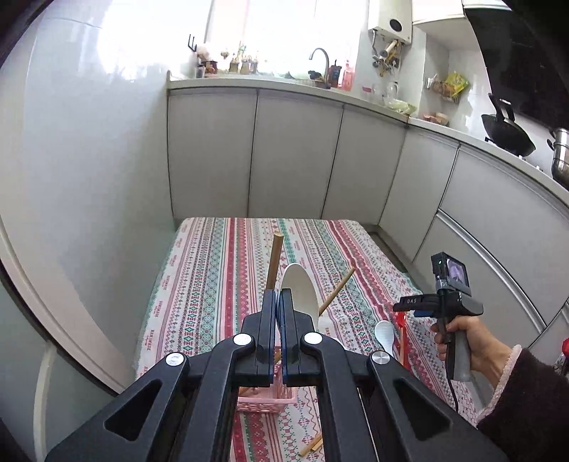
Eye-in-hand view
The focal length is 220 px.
Question: what depth is the point at (397, 168) at
Report lengths in cm. A rough figure will do. Format: JSON
Answer: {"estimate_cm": 108}

Question: Guess how far the point at (253, 342) is from the lens. Report lengths in cm. A rough figure will do. Format: JSON
Answer: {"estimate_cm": 8}

Question: Quick one: depth of the point at (339, 191)? Report lengths in cm. A rough figure will do. Format: JSON
Answer: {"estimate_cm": 113}

Question: how far is it the point at (427, 238) to the point at (339, 191)
Report lengths in cm. A rough figure will do. Format: JSON
Answer: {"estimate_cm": 53}

